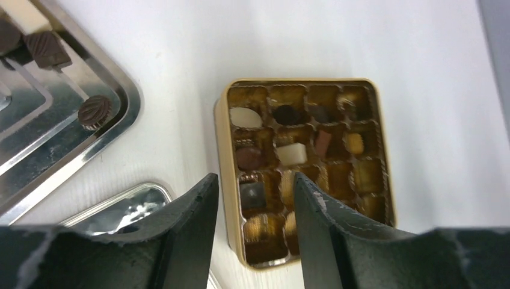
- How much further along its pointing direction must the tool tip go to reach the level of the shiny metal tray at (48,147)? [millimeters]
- 71 millimeters
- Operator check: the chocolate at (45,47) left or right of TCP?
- Left
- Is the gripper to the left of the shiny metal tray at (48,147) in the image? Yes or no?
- No
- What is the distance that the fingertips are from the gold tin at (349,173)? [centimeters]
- 17.3 centimeters
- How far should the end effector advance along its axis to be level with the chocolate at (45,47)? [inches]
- 5.4 inches
